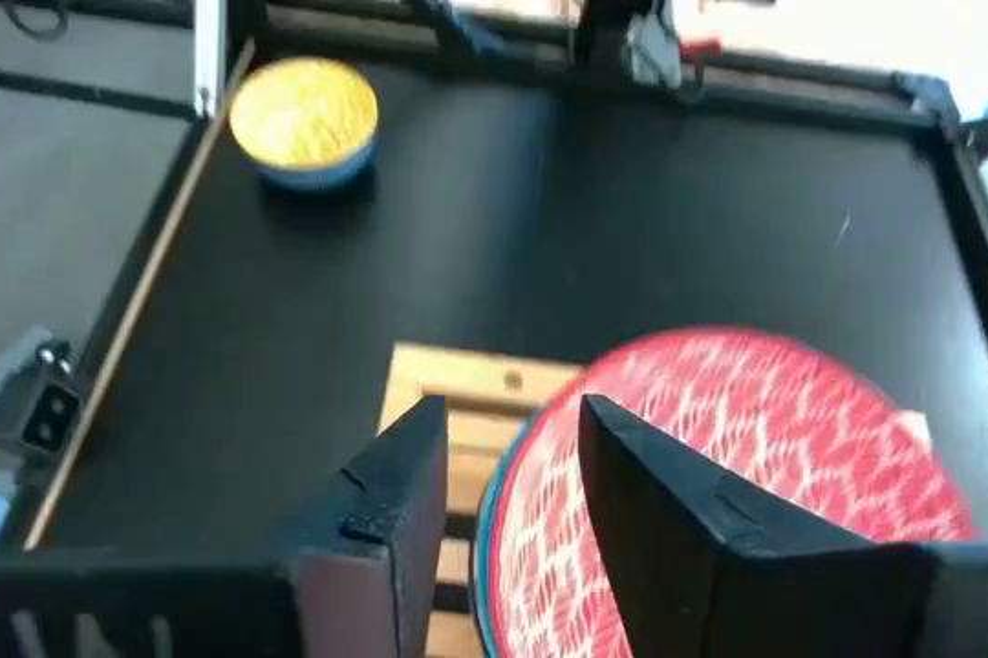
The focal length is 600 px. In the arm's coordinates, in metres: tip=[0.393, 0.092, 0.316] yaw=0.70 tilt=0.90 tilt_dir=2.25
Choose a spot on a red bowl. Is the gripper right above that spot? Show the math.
Red bowl: at (773, 410)
Spot straight below the gripper: (509, 496)
Gap right in the picture ≈ 0.073 m
Gap up in the picture ≈ 0.025 m
Picture right, in the arm's axes = (cos(yaw), sin(yaw)) = (cos(0.70), sin(0.70)) = (0.765, 0.644)
Picture up, in the arm's axes = (-sin(yaw), cos(yaw)) = (-0.644, 0.765)
Move = gap right · picture right + gap up · picture up = 0.073 · (0.765, 0.644) + 0.025 · (-0.644, 0.765) = (0.040, 0.066) m
Target = tip + move = (0.393, 0.092) + (0.040, 0.066) = (0.433, 0.158) m
Length of the move = √(0.040² + 0.066²) = 0.077 m
Lined up (within 0.02 m)? 0.077 ≥ 0.02, so no
